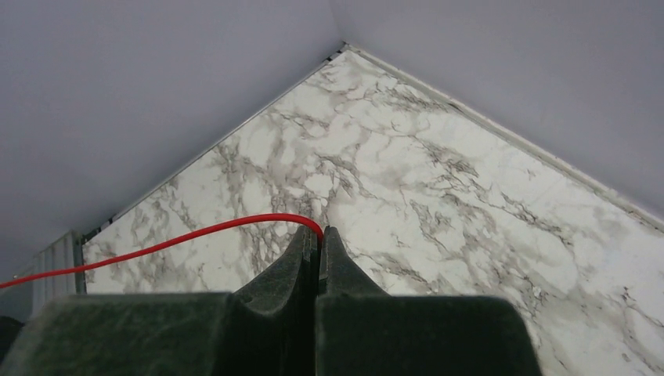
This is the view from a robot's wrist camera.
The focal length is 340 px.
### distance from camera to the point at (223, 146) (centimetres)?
72.0 centimetres

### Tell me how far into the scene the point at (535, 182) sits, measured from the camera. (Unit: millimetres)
453 millimetres

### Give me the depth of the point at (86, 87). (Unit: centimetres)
59.0 centimetres

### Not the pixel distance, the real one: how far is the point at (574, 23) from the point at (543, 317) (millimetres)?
305 millimetres

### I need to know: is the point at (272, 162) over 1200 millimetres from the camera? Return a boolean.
False

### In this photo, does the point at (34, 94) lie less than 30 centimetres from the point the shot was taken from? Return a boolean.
False

